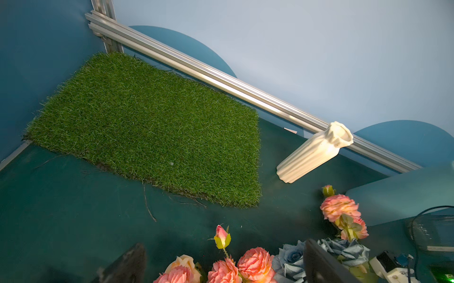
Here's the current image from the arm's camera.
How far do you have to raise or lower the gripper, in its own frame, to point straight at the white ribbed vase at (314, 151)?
down by 5.2 cm
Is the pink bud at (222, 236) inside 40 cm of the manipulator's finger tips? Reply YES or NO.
YES
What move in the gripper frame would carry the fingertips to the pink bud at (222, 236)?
left by 0.2 cm, down by 14.7 cm, forward by 11.5 cm
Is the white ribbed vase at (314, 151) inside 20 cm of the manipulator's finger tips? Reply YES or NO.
NO
